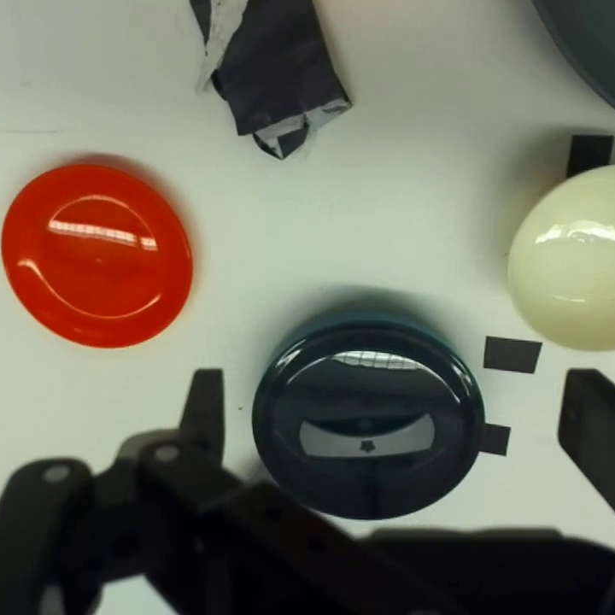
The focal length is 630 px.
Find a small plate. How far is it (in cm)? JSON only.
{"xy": [612, 257], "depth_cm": 29.8}
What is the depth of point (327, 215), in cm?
30.5
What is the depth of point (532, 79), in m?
0.27
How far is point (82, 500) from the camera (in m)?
0.10
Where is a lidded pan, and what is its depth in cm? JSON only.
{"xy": [368, 401], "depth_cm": 30.6}
